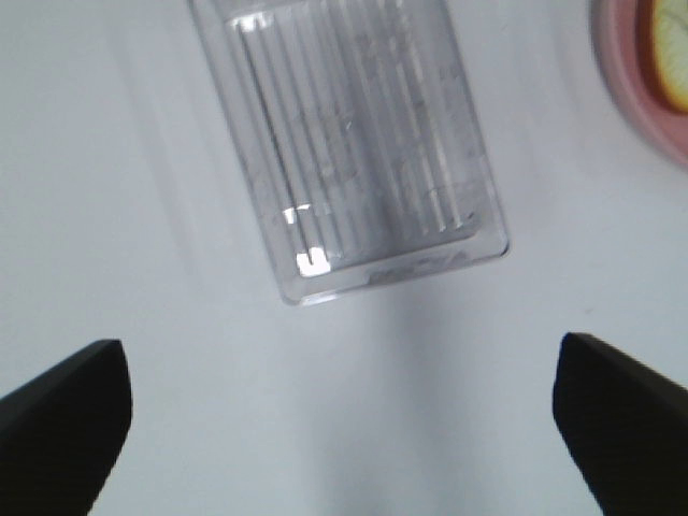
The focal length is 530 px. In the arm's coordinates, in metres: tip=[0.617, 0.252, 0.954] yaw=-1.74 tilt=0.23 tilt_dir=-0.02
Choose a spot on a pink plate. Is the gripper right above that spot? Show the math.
Pink plate: pixel (621, 38)
Going straight down, the gripper lands at: (346, 237)
Offset right in the image ≈ 0.161 m
Offset up in the image ≈ 0.124 m
Image right, in the arm's axes = (cos(yaw), sin(yaw)) = (cos(-1.74), sin(-1.74)) = (-0.168, -0.986)
Image up, in the arm's axes = (-sin(yaw), cos(yaw)) = (0.986, -0.168)
Move = offset right · image right + offset up · image up = 0.161 · (-0.168, -0.986) + 0.124 · (0.986, -0.168) = (0.095, -0.180) m
Goal = tip + move = (0.617, 0.252) + (0.095, -0.180) = (0.712, 0.072) m
Length of the move = √(0.095² + (-0.180)²) = 0.204 m
Lined up (within 0.02 m)? 0.204 ≥ 0.02, so no
